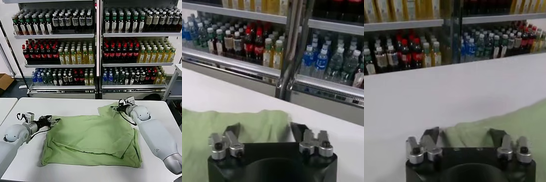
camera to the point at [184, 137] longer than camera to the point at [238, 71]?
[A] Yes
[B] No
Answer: [B] No
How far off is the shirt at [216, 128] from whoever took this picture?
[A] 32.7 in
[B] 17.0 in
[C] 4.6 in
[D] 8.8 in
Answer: [D] 8.8 in
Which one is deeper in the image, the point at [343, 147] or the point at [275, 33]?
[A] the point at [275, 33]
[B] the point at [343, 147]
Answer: [A] the point at [275, 33]
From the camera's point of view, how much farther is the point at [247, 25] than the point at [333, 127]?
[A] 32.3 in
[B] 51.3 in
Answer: [A] 32.3 in
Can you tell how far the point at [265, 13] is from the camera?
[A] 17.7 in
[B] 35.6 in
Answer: [B] 35.6 in
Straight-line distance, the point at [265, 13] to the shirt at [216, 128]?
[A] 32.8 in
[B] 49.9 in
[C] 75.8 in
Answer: [A] 32.8 in
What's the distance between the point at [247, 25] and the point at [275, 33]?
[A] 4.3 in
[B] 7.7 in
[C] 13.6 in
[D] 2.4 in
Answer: [B] 7.7 in
